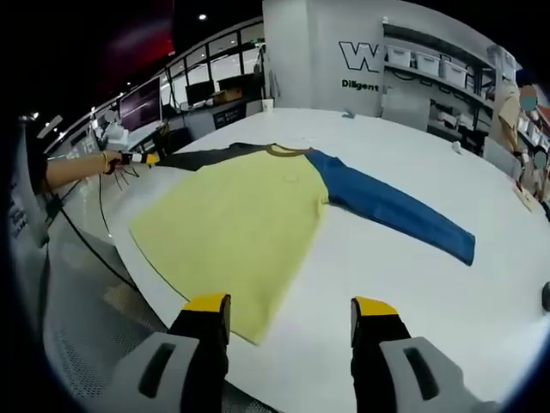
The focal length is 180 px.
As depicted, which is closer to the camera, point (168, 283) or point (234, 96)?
point (168, 283)

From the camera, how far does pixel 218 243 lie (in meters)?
0.26

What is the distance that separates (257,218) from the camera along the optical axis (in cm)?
29.1

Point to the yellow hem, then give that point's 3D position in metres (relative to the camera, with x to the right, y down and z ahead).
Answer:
[236,228], at (-0.075, 0.020, 0.277)

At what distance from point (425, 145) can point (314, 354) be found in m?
0.82

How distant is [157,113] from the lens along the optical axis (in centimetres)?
56.1

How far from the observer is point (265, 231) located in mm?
268

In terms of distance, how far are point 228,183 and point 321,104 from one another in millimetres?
2659

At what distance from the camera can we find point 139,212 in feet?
1.11

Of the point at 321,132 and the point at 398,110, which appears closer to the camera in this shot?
the point at 321,132

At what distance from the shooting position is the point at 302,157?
44.0cm

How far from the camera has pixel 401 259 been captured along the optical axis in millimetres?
212

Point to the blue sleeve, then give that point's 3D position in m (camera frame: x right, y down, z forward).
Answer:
(395, 211), at (0.195, -0.007, 0.278)

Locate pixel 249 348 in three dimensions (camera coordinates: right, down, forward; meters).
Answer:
(-0.037, 0.138, 0.148)

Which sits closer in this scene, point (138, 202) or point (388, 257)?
point (388, 257)

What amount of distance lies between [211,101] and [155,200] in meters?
2.20

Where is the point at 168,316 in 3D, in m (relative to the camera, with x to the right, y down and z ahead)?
(-0.148, 0.129, 0.171)

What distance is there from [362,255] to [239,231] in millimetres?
182

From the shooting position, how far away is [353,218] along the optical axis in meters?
0.28
